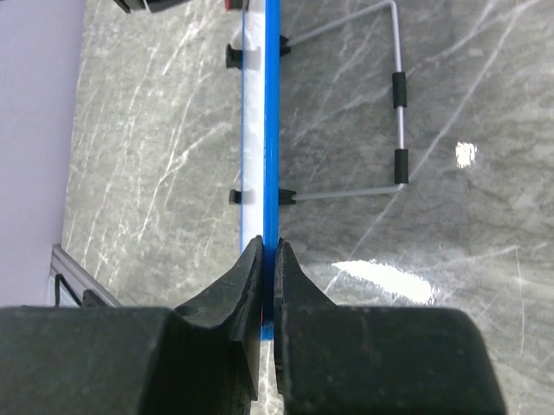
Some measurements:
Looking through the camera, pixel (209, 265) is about 0.406 meters away.
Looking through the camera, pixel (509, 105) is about 0.219 meters away.
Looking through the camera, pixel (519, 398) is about 0.215 meters away.
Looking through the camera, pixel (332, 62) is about 0.301 meters away.
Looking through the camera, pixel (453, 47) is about 0.240 meters away.
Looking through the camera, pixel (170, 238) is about 0.457 meters away.
